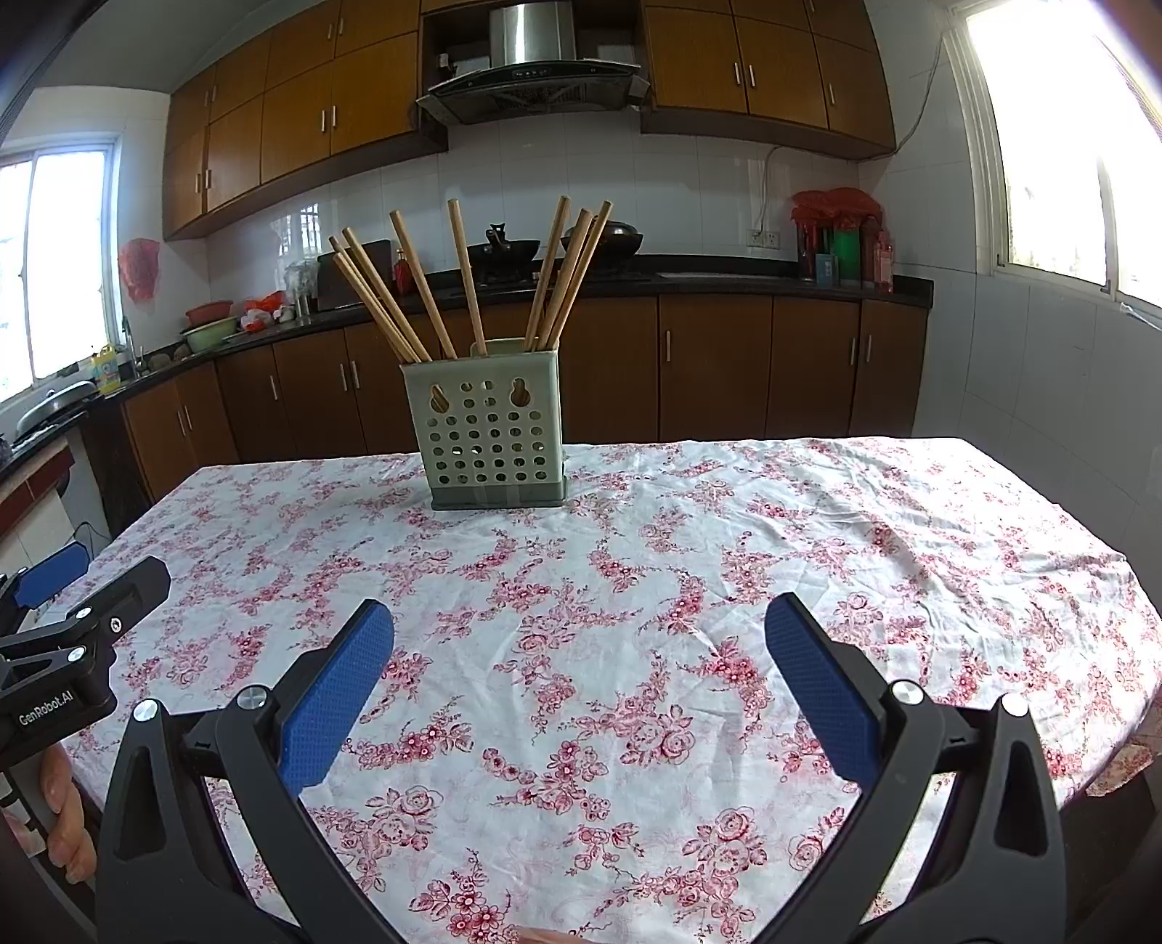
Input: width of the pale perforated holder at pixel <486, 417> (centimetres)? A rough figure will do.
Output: Approximately 13 centimetres
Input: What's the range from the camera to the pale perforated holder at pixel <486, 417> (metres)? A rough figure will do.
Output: Approximately 0.37 metres
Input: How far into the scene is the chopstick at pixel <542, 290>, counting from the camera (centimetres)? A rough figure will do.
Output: Approximately 31 centimetres
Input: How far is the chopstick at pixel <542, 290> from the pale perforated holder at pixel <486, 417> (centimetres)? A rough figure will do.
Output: Approximately 12 centimetres
